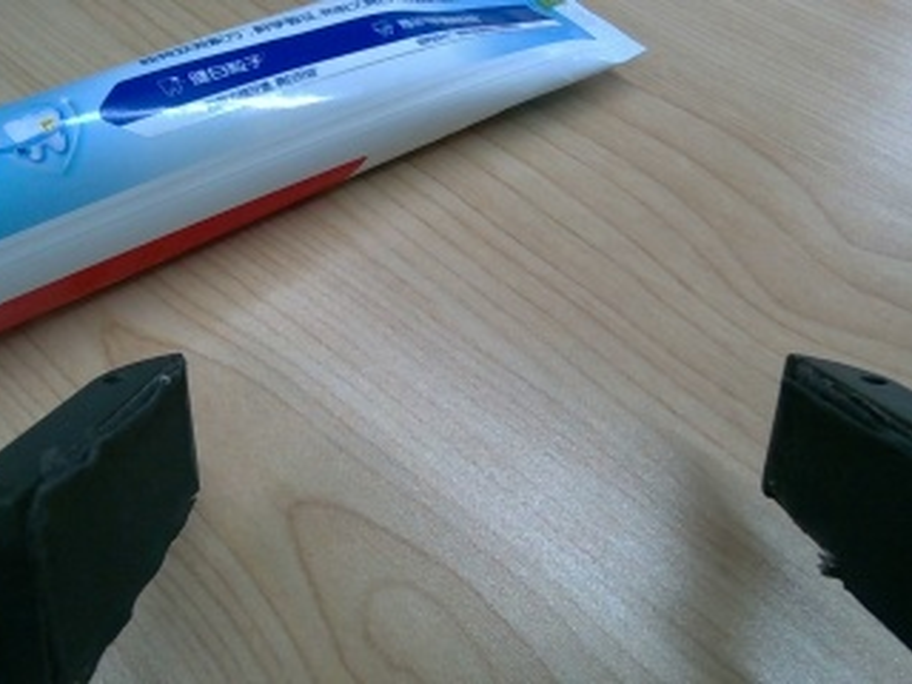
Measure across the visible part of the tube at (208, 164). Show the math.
Physical span: about 3.7 cm
Edges: (162, 51), (234, 228)
Span in pixels = sqrt((234 - 162)^2 + (228 - 51)^2) = 191 px
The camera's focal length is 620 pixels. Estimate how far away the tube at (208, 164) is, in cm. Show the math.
Distance from the camera = focal length * physical span / span in pixels = 620 * 3.7 / 191 = 12.0 cm
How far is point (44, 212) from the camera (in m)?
0.111
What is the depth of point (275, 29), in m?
0.132
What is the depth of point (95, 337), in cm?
12.9
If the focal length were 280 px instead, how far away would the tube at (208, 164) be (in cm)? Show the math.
Distance from the camera = focal length * physical span / span in pixels = 280 * 3.7 / 191 = 5.4 cm
